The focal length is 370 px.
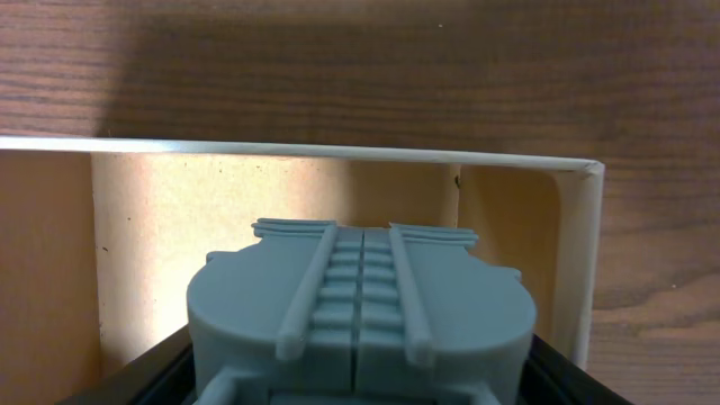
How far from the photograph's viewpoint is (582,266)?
78 mm

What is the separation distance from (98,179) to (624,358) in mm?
280

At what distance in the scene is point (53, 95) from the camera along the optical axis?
175mm

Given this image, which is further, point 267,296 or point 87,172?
point 87,172

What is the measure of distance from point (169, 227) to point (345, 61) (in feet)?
0.39

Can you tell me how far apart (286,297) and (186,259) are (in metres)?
0.14

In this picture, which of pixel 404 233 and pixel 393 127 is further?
pixel 393 127

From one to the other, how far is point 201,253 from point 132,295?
0.140 ft

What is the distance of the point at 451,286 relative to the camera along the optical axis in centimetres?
7.2

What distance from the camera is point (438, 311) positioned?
0.06 meters

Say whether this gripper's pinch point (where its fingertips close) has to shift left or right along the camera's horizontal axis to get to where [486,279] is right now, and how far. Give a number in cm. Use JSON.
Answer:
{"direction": "right", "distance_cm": 2.7}

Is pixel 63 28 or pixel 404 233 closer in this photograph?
pixel 404 233

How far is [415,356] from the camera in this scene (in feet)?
0.17

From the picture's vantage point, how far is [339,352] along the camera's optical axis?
56 millimetres

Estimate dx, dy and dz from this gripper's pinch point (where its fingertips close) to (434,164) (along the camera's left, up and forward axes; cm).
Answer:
(-3.8, 5.2, 8.0)

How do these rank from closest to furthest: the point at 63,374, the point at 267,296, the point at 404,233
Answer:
the point at 267,296 → the point at 404,233 → the point at 63,374

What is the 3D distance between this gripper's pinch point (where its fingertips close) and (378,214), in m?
0.09

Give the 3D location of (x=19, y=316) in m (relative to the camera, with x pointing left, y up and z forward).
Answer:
(0.131, -0.045, 0.141)

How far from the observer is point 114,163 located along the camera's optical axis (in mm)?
176

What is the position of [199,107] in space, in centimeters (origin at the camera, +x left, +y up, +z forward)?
(7.6, 4.5, 17.5)

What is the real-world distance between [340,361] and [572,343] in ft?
0.19

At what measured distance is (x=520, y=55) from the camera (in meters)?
0.17

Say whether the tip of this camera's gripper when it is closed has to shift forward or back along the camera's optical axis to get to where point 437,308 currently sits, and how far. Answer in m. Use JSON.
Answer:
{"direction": "back", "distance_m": 0.030}

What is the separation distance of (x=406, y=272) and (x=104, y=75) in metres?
0.18

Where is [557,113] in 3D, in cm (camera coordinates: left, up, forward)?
(-9.6, 4.2, 17.3)

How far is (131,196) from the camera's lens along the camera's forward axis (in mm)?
178

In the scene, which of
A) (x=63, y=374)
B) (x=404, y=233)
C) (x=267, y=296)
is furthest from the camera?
(x=63, y=374)
